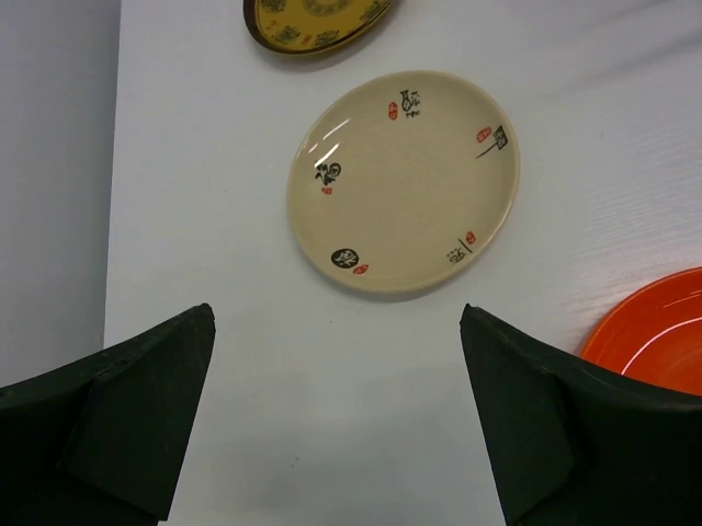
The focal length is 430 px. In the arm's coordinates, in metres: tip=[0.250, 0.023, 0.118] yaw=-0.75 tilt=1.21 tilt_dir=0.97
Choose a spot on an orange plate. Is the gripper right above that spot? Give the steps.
Orange plate: at (647, 340)
Where the gripper would land: (415, 350)
Gap right in the image ≈ 0.115 m
Gap up in the image ≈ -0.003 m
Image right, in the arm's axes = (cos(yaw), sin(yaw)) = (cos(-0.75), sin(-0.75)) = (0.732, -0.682)
Image up, in the arm's axes = (-sin(yaw), cos(yaw)) = (0.682, 0.732)
Move = gap right · image right + gap up · image up = 0.115 · (0.732, -0.682) + (-0.003) · (0.682, 0.732) = (0.082, -0.081) m
Goal = tip + move = (0.250, 0.023) + (0.082, -0.081) = (0.332, -0.058) m
Length of the move = √(0.082² + (-0.081)²) = 0.115 m
Lined up (within 0.02 m)? 0.115 ≥ 0.02, so no
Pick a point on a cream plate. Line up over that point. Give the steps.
Cream plate: at (406, 172)
Where the gripper would land: (415, 350)
Gap right in the image ≈ 0.002 m
Gap up in the image ≈ 0.112 m
Image right, in the arm's axes = (cos(yaw), sin(yaw)) = (cos(-0.75), sin(-0.75)) = (0.732, -0.682)
Image up, in the arm's axes = (-sin(yaw), cos(yaw)) = (0.682, 0.732)
Move = gap right · image right + gap up · image up = 0.002 · (0.732, -0.682) + 0.112 · (0.682, 0.732) = (0.078, 0.081) m
Goal = tip + move = (0.250, 0.023) + (0.078, 0.081) = (0.328, 0.104) m
Length of the move = √(0.078² + 0.081²) = 0.112 m
Already lined up (within 0.02 m)? 0.112 ≥ 0.02, so no
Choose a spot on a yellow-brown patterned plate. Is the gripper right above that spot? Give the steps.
Yellow-brown patterned plate: at (286, 26)
Where the gripper would land: (415, 350)
Gap right in the image ≈ -0.087 m
Gap up in the image ≈ 0.261 m
Image right, in the arm's axes = (cos(yaw), sin(yaw)) = (cos(-0.75), sin(-0.75)) = (0.732, -0.682)
Image up, in the arm's axes = (-sin(yaw), cos(yaw)) = (0.682, 0.732)
Move = gap right · image right + gap up · image up = -0.087 · (0.732, -0.682) + 0.261 · (0.682, 0.732) = (0.114, 0.250) m
Goal = tip + move = (0.250, 0.023) + (0.114, 0.250) = (0.364, 0.273) m
Length of the move = √(0.114² + 0.250²) = 0.275 m
Lined up (within 0.02 m)? 0.275 ≥ 0.02, so no
